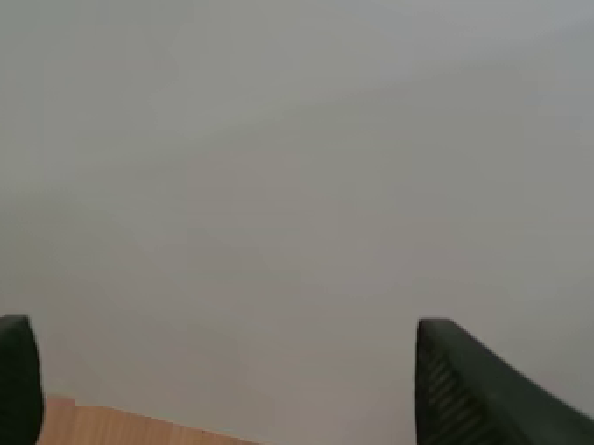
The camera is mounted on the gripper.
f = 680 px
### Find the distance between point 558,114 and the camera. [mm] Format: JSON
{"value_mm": 408}

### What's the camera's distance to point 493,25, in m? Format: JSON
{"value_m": 0.375}

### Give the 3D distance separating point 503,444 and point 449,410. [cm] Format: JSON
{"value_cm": 2.0}

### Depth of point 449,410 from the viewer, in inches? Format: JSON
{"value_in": 3.9}

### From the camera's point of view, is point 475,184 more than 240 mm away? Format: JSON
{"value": true}

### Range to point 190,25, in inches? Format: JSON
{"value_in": 15.2}

